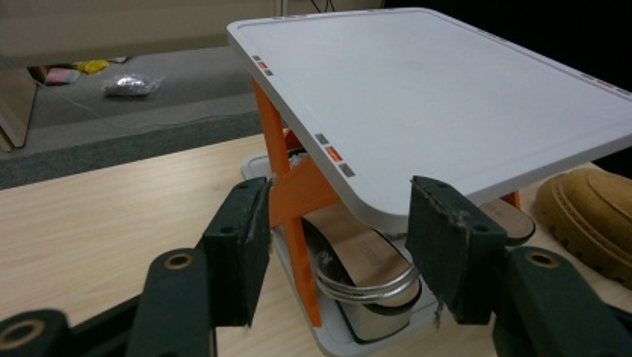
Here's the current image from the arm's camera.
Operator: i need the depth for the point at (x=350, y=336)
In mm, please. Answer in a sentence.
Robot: The point at (x=350, y=336) is at a depth of 258 mm.
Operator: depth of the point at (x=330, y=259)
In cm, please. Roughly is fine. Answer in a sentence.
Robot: The point at (x=330, y=259) has a depth from the camera of 26 cm.
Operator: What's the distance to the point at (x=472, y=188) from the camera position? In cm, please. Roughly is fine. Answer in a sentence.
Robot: The point at (x=472, y=188) lies at roughly 15 cm from the camera.
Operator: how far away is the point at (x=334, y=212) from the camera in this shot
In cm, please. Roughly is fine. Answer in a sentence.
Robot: The estimated depth of the point at (x=334, y=212) from the camera is 31 cm.
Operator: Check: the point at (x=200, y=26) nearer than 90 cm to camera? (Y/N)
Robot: N.
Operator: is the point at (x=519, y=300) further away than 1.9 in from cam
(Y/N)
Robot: Y.
